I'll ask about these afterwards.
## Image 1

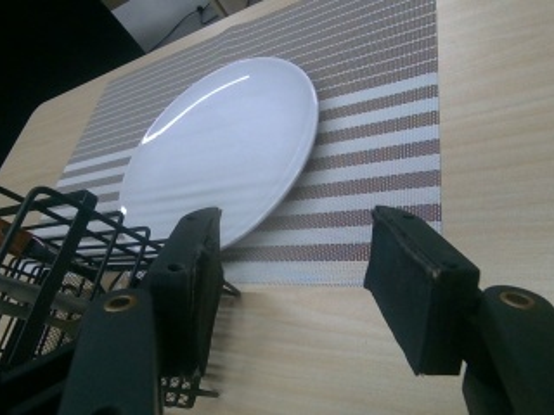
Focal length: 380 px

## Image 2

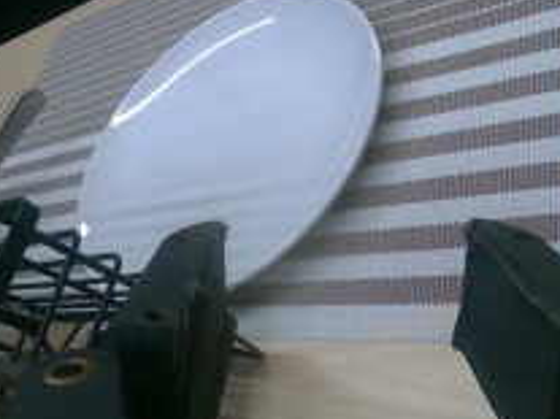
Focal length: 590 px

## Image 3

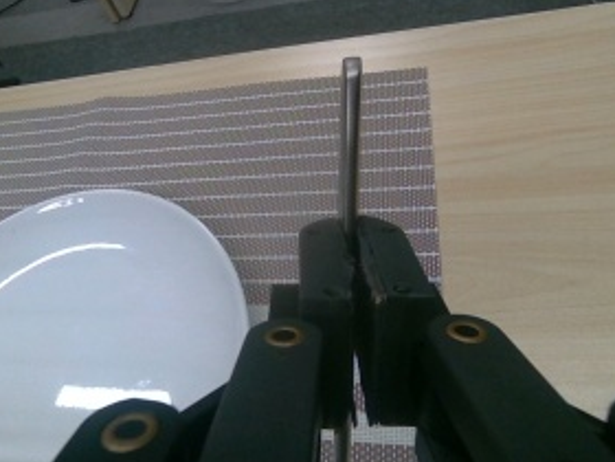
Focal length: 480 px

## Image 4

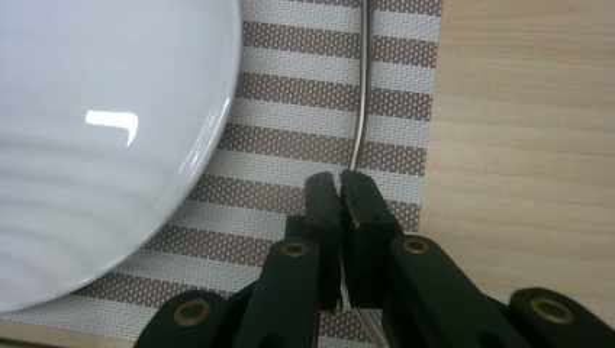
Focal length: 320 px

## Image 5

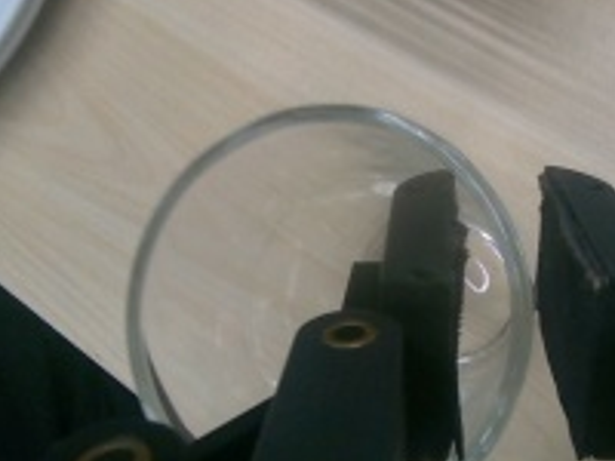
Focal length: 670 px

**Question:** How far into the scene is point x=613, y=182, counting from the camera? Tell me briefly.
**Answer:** 18.5 cm or so.

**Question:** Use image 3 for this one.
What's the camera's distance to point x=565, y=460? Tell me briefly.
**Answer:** Close to 4.9 cm.

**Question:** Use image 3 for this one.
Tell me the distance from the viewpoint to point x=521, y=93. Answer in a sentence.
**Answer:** The depth is 25.9 cm.

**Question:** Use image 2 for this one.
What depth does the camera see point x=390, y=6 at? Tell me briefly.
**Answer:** 31.8 cm from the camera.

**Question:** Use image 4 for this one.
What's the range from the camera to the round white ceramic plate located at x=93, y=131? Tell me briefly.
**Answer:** Close to 12.9 cm.

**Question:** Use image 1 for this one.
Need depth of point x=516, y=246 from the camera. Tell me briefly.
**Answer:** 18.6 cm, roughly.

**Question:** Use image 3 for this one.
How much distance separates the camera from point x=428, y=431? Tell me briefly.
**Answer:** Depth: 7.3 cm.

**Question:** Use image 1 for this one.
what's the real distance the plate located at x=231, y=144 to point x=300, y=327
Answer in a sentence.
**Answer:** It comes to 17.1 cm.

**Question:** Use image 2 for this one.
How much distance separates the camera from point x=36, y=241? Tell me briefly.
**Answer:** 16.4 cm, roughly.

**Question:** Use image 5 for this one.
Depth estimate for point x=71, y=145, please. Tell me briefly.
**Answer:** Depth: 26.0 cm.

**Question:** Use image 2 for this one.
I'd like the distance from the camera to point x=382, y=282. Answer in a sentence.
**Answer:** Its depth is about 23.8 cm.

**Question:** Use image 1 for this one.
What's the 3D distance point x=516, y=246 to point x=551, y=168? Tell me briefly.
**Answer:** Straight line: 4.6 cm.

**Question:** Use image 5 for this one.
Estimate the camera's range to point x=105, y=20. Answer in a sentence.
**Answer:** Point x=105, y=20 sits about 25.7 cm away.

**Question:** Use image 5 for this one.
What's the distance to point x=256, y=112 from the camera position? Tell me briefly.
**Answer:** Depth: 23.1 cm.

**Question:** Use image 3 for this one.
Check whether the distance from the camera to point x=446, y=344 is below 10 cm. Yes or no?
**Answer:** Yes

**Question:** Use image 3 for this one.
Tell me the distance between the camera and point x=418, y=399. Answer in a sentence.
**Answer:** It's about 7.6 cm away.

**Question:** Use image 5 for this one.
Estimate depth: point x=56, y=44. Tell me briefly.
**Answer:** Close to 26.5 cm.

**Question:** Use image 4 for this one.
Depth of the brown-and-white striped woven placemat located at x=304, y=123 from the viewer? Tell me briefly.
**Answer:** 13.1 cm.

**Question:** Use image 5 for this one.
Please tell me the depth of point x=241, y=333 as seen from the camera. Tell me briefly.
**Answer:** Depth: 22.9 cm.

